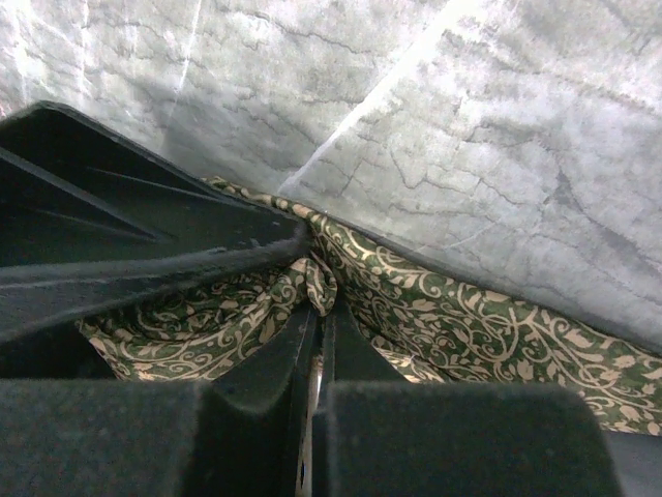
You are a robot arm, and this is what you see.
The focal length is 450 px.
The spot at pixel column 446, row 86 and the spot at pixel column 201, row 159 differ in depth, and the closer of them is the spot at pixel column 446, row 86.
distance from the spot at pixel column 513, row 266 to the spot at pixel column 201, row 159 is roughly 99 mm
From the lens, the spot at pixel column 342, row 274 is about 130 mm away.
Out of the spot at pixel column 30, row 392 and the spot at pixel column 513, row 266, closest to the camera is the spot at pixel column 30, row 392.
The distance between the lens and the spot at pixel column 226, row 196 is 129 mm.
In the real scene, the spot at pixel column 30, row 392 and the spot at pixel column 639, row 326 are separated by 104 mm, point to point.
